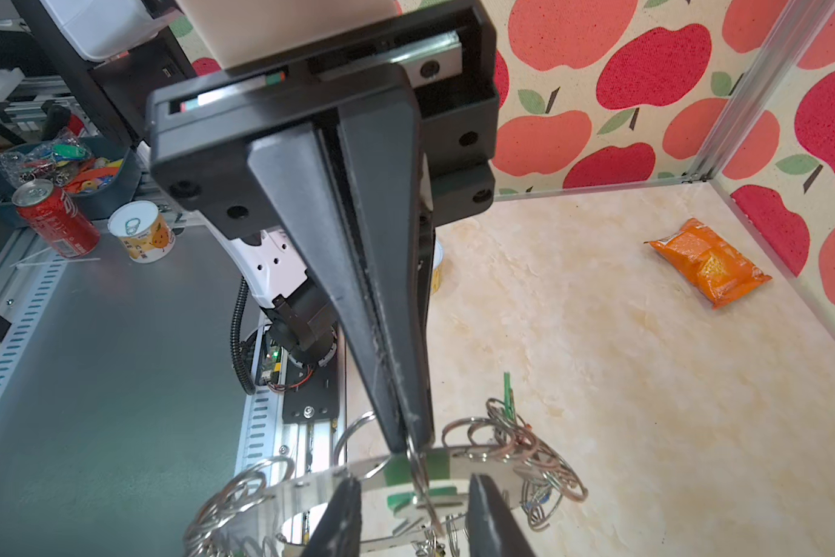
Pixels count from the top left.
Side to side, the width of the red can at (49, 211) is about 2.7 inches.
